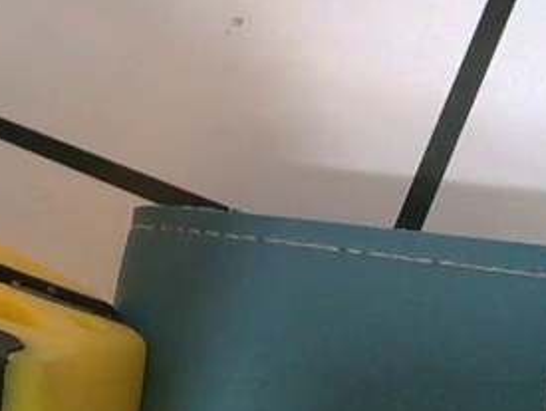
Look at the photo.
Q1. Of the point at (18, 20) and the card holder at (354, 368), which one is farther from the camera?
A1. point at (18, 20)

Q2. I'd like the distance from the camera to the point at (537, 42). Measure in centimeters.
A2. 10.5

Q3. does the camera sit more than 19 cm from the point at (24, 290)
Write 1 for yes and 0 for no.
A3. 0

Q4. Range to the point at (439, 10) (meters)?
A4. 0.111

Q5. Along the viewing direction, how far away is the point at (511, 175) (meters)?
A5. 0.103

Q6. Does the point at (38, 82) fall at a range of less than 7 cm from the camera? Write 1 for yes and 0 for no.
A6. 0

